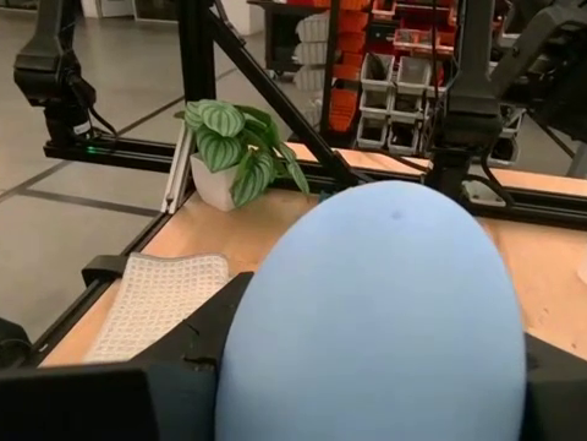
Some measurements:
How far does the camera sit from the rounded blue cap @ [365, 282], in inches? 2.4
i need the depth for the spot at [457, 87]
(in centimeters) 49.5
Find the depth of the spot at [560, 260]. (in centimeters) 47.3
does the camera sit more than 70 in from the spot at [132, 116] yes
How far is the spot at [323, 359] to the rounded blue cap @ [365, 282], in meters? 0.013
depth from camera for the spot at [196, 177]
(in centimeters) 53.2
